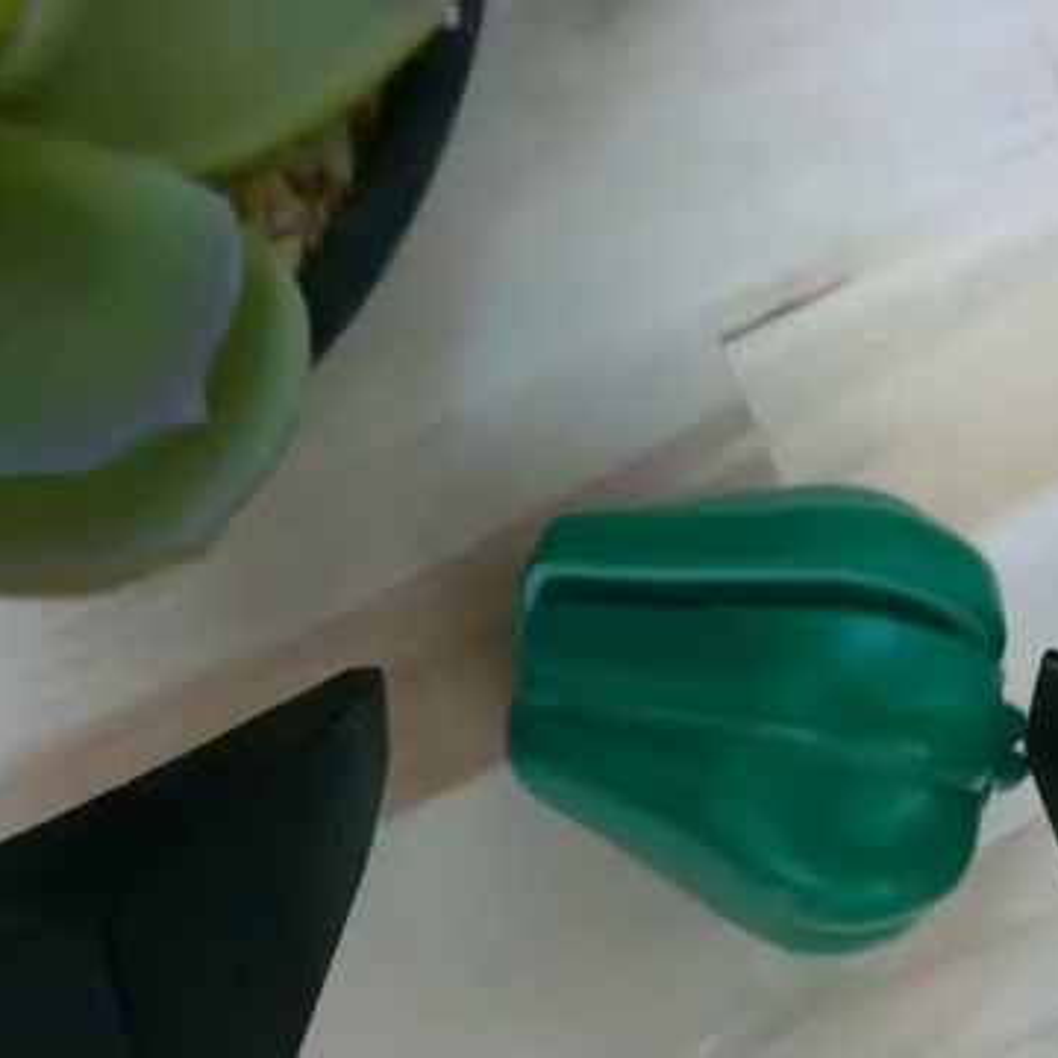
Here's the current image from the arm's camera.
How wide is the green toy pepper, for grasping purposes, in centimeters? 5.8cm
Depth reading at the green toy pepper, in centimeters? 9.9cm
